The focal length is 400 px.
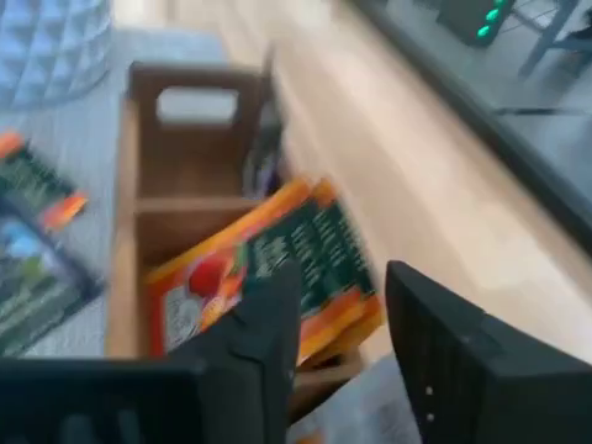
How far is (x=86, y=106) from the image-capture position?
26.5cm

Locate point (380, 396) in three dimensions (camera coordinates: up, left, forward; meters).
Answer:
(-0.048, -0.023, 0.110)

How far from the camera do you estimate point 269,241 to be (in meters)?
0.151

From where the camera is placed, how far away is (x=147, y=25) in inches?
14.45

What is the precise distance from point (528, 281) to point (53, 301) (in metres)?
0.251

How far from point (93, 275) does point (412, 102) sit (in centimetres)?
30.4

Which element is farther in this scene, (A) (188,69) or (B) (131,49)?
(B) (131,49)

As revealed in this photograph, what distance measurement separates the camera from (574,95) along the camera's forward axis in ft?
8.772

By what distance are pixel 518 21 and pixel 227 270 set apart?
11.621 ft

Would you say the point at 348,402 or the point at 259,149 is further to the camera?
the point at 259,149

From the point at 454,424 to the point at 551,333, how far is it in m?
0.185

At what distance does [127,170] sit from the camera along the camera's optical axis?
6.54 inches

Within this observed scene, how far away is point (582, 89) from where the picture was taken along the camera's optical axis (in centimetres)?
278.0

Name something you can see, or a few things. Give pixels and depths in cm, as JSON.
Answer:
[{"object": "orange sachet", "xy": [326, 252], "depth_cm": 13.8}, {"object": "dark sachet", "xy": [265, 137], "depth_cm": 19.4}]

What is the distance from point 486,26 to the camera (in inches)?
111.82

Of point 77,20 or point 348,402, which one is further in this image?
point 77,20

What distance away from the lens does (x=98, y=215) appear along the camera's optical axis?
0.207 metres

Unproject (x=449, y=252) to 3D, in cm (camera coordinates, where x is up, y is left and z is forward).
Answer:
(-1.8, -9.3, 24.4)
